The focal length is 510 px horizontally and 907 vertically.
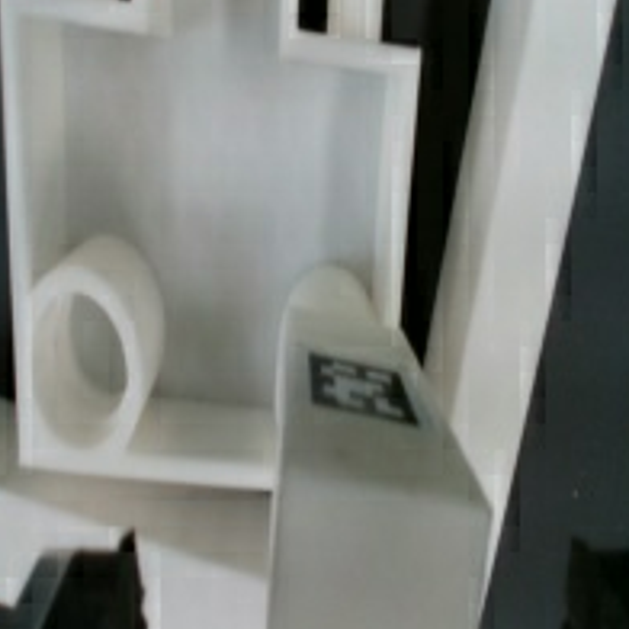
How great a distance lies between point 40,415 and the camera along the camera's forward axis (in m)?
0.135

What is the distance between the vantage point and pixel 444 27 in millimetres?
155

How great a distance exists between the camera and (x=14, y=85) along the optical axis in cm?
12.6

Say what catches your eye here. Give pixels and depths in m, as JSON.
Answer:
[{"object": "tagged block", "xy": [367, 476], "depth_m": 0.073}, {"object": "white slab", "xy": [213, 187], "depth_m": 0.156}]

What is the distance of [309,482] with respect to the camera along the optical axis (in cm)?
7.1

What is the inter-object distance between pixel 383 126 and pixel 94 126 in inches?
3.36

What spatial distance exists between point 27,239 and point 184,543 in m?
0.061

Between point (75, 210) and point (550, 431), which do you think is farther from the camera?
point (550, 431)

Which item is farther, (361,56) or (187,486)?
(187,486)

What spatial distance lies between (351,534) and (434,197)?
0.340 ft

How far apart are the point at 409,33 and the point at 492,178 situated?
0.037 meters

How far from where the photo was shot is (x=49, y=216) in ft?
0.464

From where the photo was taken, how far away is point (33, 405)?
135mm

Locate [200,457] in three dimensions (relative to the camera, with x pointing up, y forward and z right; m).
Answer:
(-0.023, 0.142, -0.032)

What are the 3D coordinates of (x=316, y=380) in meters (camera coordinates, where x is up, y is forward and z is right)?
(-0.007, 0.097, 0.000)

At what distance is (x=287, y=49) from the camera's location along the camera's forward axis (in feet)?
0.417

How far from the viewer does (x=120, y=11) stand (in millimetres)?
124

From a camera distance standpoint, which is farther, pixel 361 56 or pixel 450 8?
pixel 450 8
